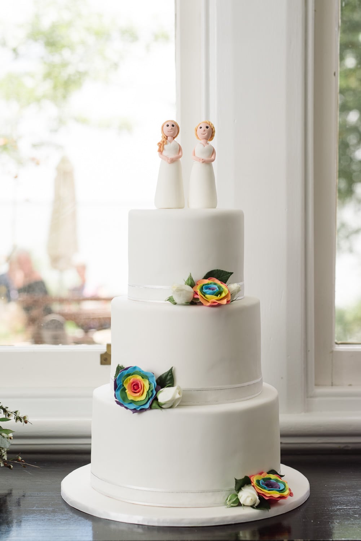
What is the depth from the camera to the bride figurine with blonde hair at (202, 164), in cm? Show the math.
Opposite edges: (202, 121), (202, 208)
Real span parallel to the image plane ≈ 11.4 cm
Span in pixels = 208 - 121 = 87 px
Focal length ≈ 1390 px
Distance = focal length * real span / span in pixels = 1390 * 11.4 / 87 = 182.1 cm
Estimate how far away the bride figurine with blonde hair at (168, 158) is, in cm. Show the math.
Opposite edges: (169, 119), (169, 208)
Real span parallel to the image plane ≈ 11.4 cm
Span in pixels = 208 - 119 = 89 px
Distance = focal length * real span / span in pixels = 1390 * 11.4 / 89 = 178.0 cm
